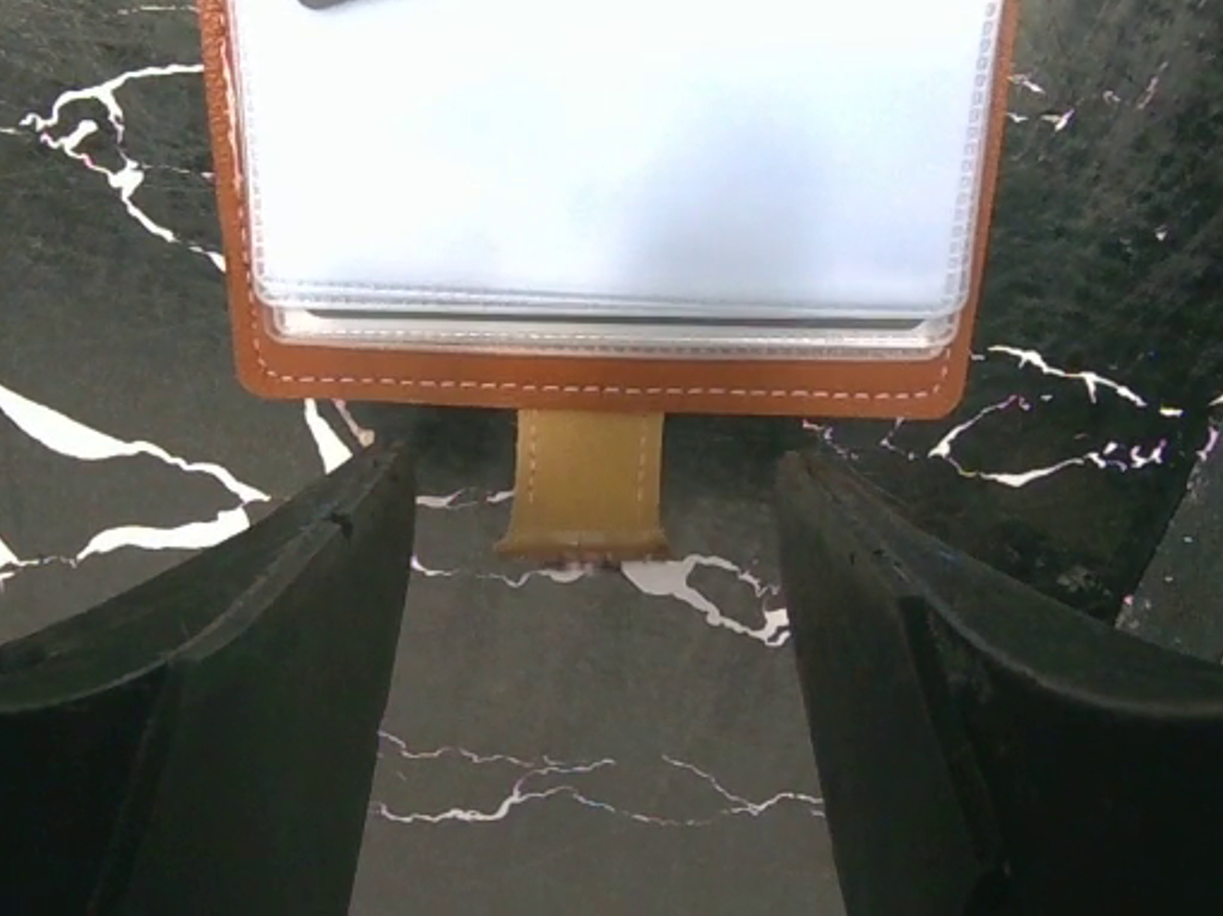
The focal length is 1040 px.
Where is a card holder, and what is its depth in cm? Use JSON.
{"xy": [329, 368], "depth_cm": 14.0}
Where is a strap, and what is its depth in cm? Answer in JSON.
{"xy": [586, 521], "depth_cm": 14.9}
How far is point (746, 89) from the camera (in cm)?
12.7
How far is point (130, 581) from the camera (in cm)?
16.6
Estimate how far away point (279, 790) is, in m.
0.090
